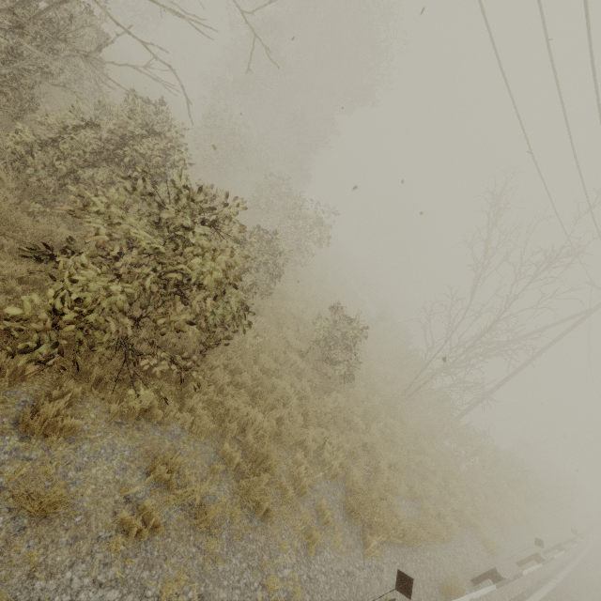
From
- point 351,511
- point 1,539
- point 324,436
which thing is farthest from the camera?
point 324,436

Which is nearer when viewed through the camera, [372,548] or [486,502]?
[372,548]

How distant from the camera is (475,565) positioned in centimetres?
877

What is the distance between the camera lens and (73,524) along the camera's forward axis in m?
3.23

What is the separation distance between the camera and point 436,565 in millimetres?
7383

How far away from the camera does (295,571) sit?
4.66 m

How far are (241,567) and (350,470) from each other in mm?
4035

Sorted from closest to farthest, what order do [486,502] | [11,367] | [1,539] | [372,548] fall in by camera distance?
[1,539]
[11,367]
[372,548]
[486,502]

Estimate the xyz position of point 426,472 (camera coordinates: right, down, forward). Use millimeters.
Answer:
(4804, 6554, 11430)

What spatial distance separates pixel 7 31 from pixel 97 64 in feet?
27.8

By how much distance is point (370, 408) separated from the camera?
1086 centimetres

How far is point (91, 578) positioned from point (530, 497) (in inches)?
878

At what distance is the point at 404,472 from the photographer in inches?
380

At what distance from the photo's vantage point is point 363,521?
6.64 m

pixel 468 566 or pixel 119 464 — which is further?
pixel 468 566

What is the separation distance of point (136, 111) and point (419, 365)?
18.6 meters

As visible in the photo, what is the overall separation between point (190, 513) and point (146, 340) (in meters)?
2.95

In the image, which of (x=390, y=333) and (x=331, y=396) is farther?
(x=390, y=333)

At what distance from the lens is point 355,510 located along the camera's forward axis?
637 centimetres

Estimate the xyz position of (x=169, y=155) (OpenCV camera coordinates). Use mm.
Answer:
(-3411, -3778, 7824)

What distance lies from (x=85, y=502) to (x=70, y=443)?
2.42 feet

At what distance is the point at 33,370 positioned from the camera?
352 cm

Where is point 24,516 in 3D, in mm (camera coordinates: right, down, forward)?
(-2768, 2164, 3018)
